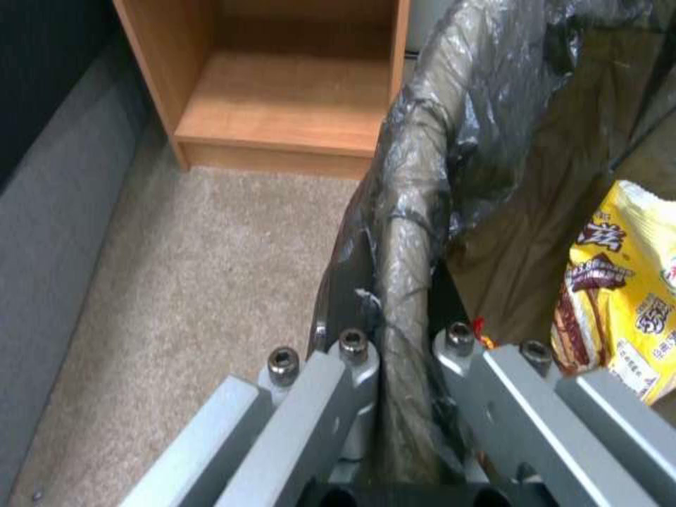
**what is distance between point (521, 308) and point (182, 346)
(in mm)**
459

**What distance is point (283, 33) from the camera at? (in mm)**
753

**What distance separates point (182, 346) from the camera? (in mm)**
518

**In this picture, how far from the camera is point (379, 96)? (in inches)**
25.7

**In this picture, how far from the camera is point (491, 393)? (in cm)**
7.9

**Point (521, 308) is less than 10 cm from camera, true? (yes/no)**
no

